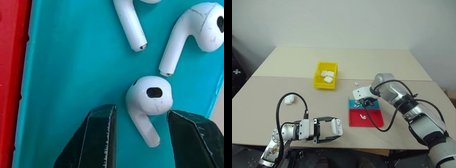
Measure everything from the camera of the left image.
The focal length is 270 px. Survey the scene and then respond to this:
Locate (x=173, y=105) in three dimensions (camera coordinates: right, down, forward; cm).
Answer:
(2.6, 0.9, 11.2)

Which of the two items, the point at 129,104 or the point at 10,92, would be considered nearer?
the point at 10,92

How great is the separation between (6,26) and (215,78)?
84 millimetres

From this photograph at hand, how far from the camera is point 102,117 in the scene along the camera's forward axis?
0.082 m

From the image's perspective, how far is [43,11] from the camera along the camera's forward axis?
0.274 feet

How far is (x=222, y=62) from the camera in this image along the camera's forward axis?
11.0cm

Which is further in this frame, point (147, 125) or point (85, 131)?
point (147, 125)

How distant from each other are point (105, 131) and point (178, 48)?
4.7 cm

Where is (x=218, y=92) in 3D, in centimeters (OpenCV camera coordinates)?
(4.6, 0.4, 11.4)

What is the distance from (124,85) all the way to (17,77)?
0.043 m

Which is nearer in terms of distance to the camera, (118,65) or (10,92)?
(10,92)

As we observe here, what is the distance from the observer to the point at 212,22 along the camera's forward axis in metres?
0.091

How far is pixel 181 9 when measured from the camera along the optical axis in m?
0.101

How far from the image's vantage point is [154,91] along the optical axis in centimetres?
10.1

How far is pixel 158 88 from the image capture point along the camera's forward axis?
100 mm

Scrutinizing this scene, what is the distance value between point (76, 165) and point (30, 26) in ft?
0.139

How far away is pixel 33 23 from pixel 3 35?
0.023 m

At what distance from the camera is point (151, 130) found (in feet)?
0.359

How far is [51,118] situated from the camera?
10.6 cm

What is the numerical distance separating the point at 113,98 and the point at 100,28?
2.8cm

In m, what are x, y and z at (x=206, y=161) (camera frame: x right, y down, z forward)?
(0.024, 0.020, 0.066)
